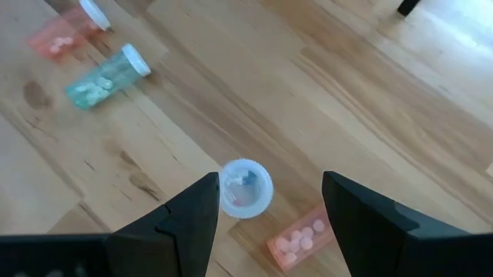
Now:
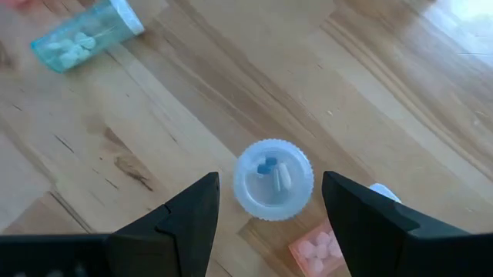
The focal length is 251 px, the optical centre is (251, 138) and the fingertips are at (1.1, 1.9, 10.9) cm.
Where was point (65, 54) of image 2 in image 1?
[90, 94]
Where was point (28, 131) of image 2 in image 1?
[63, 157]
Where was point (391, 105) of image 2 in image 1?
[353, 124]
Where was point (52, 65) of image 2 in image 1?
[80, 103]
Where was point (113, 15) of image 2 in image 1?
[125, 62]
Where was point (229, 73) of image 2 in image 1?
[218, 103]
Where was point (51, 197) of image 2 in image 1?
[81, 208]
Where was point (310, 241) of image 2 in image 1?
[286, 237]
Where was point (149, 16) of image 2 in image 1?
[154, 60]
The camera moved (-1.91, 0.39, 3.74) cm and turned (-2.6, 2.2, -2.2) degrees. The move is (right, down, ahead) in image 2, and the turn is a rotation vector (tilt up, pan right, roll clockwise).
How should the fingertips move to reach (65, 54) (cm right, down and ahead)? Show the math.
Same point in image 1: (90, 94)
Lens distortion: small, but the point shifts too little to triangulate reliably
Estimated depth ~ 15.5 cm
Right of the camera ~ -11.7 cm
Down from the camera ~ -5.3 cm
From the fingertips = (right, down, depth) - fingertips = (-11.7, -5.3, 15.5) - (1.1, 1.9, 10.9) = (-12.8, -7.2, 4.6) cm
Is that point where the fingertips would close? no
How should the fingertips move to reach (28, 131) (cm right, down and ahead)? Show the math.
Same point in image 1: (63, 157)
Lens distortion: small
Corrected for the turn = (63, 157) rotated by (2.6, -2.2, 2.2) degrees = (47, 138)
Shift in x = 47 - 28 = 19 px
Pixels from centre = 47 - 251 = -204 px
Depth = (focal length * move right - pixels from centre * move ahead) / shift = (251 * (-1.91) - (-204) * 3.74) / 19 = (-479.41 - (-762.96)) / 19 = 283.55 / 19 = 14.9 cm
Right of the camera ~ -13.5 cm
Down from the camera ~ -0.4 cm
From the fingertips = (right, down, depth) - fingertips = (-13.5, -0.4, 14.9) - (1.1, 1.9, 10.9) = (-14.6, -2.3, 4.0) cm
Is that point where the fingertips would close? no
